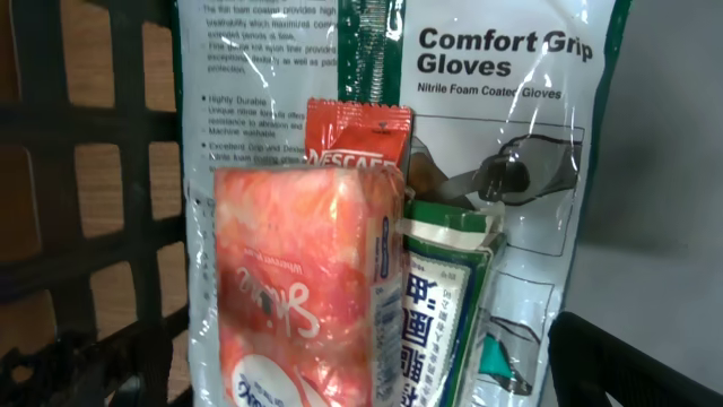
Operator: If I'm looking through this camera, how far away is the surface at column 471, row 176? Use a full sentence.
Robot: In camera coordinates, the surface at column 471, row 176 has a depth of 11.3 centimetres.
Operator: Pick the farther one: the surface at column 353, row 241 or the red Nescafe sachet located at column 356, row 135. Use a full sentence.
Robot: Between the surface at column 353, row 241 and the red Nescafe sachet located at column 356, row 135, the more distant from the lens is the red Nescafe sachet located at column 356, row 135.
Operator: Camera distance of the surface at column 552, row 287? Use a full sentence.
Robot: The surface at column 552, row 287 sits 11.7 centimetres from the camera.
